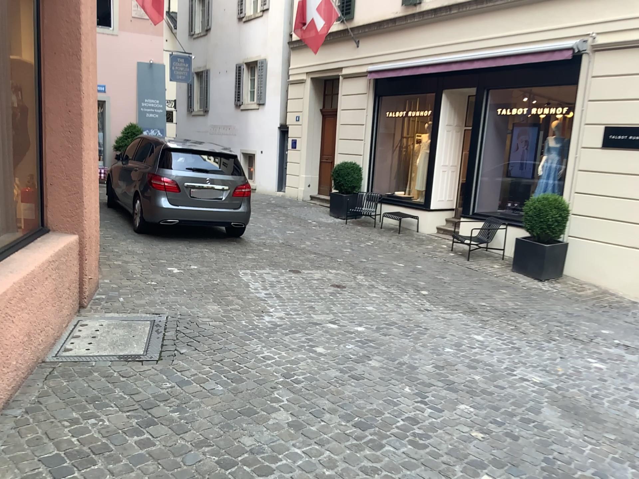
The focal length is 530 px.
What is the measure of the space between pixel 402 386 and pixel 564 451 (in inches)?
40.9

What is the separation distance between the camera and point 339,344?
4344mm

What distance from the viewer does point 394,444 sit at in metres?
2.82

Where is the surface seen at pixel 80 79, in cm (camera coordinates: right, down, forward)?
(-188, -128, 428)

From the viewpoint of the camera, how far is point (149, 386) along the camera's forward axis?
3197 mm

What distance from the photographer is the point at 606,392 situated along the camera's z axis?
13.6ft

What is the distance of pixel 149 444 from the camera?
2576mm

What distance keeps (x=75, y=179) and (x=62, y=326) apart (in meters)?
1.24

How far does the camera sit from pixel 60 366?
11.1 ft

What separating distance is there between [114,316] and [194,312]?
67 cm

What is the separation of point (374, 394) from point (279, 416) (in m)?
0.74

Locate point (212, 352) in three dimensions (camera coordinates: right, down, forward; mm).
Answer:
(-734, 806, 3842)

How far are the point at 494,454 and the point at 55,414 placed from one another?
2.32 m

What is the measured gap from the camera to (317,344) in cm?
426

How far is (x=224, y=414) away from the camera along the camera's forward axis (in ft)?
9.64

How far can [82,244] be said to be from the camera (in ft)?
15.0

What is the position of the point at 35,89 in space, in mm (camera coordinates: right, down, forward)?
(-2222, -1193, 4250)
